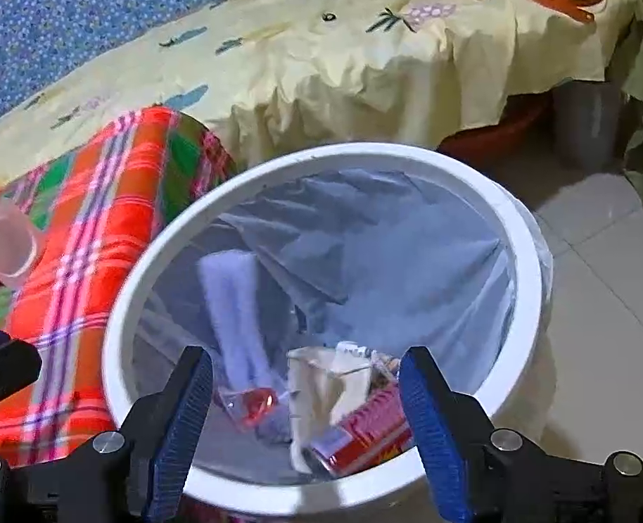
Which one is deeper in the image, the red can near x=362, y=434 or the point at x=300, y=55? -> The point at x=300, y=55.
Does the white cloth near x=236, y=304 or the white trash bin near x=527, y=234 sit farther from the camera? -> The white cloth.
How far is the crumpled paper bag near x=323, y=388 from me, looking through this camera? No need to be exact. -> 29 centimeters.
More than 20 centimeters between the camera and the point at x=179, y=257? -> Yes.
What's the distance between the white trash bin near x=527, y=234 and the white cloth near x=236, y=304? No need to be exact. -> 21 centimeters.
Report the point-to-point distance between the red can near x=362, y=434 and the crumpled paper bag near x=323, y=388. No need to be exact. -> 6 centimeters.
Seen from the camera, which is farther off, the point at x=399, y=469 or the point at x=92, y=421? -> The point at x=92, y=421.
